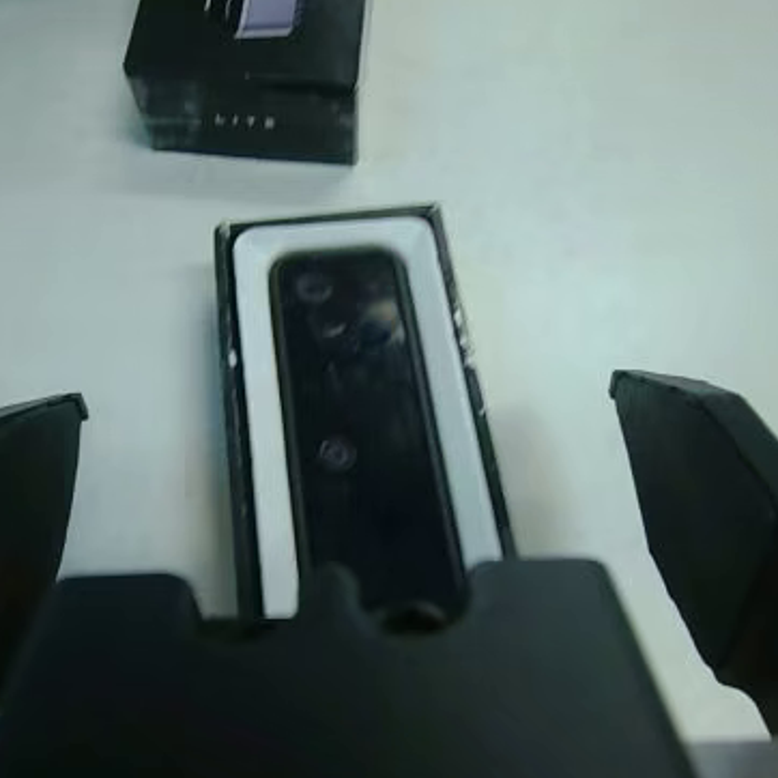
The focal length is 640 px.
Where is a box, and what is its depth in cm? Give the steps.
Pixel: (243, 54)
Opposite edges: (140, 3), (363, 19)
Span in pixels = sqrt((363 - 140)^2 + (19 - 3)^2) = 224 px
True span ≈ 5.3 cm
Depth = focal length * true span / span in pixels = 640 * 5.3 / 224 = 15.1 cm
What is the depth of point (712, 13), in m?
0.19
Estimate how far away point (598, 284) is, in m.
0.16
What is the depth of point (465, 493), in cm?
11.5
